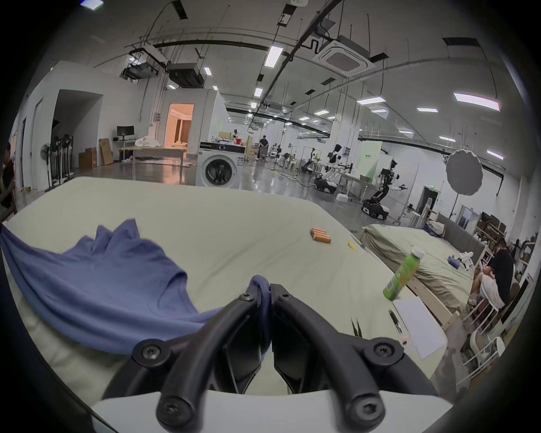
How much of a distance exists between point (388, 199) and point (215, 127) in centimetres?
724.8

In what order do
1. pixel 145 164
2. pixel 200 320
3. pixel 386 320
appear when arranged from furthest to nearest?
pixel 145 164, pixel 386 320, pixel 200 320

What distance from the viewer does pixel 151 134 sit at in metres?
4.611

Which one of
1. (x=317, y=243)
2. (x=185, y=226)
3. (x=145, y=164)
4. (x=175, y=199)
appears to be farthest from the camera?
(x=145, y=164)

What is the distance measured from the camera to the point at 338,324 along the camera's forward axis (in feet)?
0.909

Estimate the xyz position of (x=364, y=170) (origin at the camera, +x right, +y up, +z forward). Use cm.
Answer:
(302.3, 150.4, 448.7)

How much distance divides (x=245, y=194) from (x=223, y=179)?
1272mm

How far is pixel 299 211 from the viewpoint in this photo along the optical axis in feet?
2.860

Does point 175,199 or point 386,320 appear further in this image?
point 175,199

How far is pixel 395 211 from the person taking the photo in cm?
357.6

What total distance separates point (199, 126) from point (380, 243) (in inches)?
270.90

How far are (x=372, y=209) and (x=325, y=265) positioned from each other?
361.9 cm

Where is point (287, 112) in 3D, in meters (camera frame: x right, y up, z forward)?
(0.869, 5.418, 7.155)

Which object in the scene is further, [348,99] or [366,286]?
[348,99]

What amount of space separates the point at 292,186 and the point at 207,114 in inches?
180.30

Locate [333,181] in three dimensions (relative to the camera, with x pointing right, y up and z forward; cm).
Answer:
(221.0, 125.0, 528.9)

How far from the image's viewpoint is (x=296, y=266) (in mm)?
440

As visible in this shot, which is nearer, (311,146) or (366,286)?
(366,286)

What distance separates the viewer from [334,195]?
15.354 ft

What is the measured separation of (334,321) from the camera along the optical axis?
283mm

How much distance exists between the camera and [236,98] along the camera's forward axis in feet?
22.227

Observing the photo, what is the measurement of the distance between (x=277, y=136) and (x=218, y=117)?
296.8 centimetres

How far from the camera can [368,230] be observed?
1320 mm
